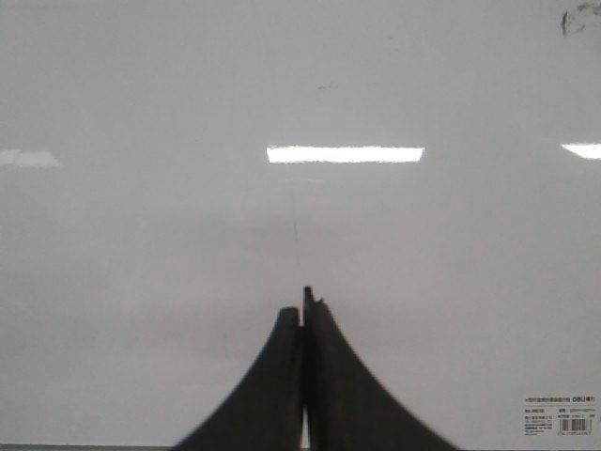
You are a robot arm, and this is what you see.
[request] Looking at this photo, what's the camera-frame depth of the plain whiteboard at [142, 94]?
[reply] 0.314 metres.
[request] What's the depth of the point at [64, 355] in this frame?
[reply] 0.326 metres.
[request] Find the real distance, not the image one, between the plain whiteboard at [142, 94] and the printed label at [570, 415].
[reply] 0.365 metres.
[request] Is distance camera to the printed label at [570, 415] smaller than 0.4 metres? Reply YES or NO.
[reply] YES.
